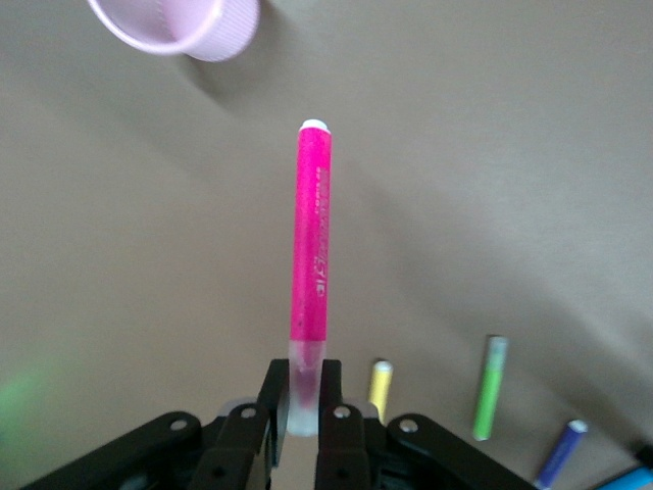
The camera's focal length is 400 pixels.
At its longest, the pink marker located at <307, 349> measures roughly 13.0 centimeters.
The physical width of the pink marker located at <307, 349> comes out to 1.4 centimeters.
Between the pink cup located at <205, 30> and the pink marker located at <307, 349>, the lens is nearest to the pink marker.
